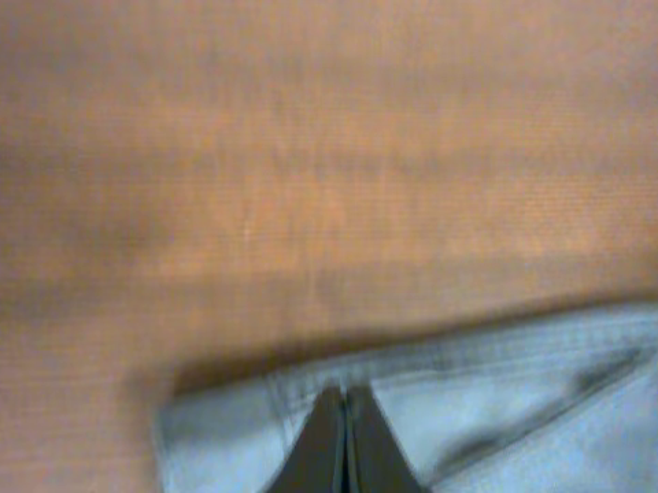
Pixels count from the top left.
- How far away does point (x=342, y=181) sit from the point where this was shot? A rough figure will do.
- 0.18 m
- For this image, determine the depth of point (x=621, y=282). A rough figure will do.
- 0.18 m
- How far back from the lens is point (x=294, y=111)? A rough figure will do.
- 0.18 m
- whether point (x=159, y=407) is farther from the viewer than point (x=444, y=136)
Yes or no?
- no
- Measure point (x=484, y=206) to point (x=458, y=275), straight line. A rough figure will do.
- 0.03 m
